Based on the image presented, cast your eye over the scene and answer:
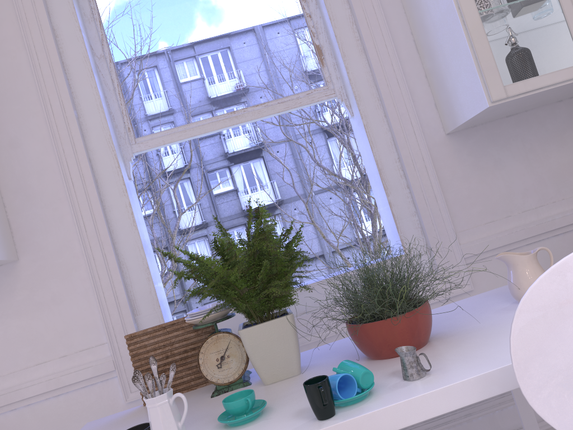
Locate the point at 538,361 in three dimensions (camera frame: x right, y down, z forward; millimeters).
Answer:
(424, 247, 836)

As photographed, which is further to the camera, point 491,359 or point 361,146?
point 361,146

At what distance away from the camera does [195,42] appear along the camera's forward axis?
2.21 metres

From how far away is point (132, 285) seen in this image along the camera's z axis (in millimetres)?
1987

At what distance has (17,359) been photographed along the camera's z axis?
1898 millimetres

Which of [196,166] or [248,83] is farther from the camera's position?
[196,166]

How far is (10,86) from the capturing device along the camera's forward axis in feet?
6.51

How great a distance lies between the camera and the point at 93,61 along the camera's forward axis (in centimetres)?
212

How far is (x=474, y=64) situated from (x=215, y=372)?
1339 mm

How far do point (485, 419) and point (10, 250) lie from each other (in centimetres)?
198

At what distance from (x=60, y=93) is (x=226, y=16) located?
2.59 feet

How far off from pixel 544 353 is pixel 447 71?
1.36 metres

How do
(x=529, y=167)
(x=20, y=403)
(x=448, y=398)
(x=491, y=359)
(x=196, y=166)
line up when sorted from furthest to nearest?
(x=196, y=166), (x=529, y=167), (x=20, y=403), (x=491, y=359), (x=448, y=398)

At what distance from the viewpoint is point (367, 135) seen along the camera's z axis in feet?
6.92

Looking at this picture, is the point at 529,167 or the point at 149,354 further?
the point at 529,167

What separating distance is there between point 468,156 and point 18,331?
193 centimetres

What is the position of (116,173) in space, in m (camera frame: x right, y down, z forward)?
(-0.69, -0.17, 2.02)

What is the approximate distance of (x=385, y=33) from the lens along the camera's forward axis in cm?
210

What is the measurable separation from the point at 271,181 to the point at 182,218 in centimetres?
103

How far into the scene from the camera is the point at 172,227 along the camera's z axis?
529 centimetres

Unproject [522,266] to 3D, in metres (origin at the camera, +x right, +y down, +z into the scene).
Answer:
(0.68, 0.15, 1.42)

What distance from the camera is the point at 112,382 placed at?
6.28 ft

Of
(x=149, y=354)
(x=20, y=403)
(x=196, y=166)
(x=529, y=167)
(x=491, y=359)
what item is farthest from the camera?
(x=196, y=166)
